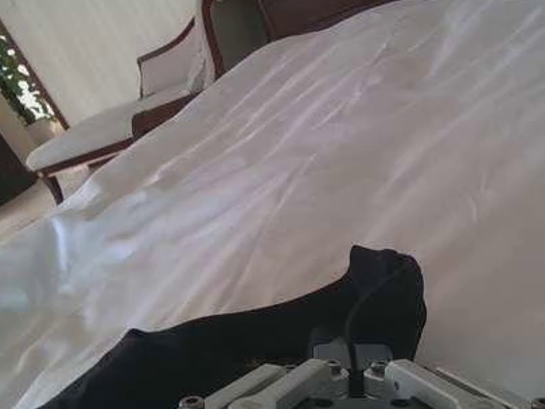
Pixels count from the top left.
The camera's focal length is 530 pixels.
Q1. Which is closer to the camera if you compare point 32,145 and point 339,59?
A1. point 339,59

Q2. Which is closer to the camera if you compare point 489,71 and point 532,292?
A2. point 532,292

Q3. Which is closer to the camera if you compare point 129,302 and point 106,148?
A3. point 129,302

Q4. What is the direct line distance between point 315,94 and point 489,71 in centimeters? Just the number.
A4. 27.7

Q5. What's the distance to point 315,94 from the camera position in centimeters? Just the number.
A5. 79.2

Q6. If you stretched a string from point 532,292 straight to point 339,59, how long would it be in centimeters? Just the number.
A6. 73.2

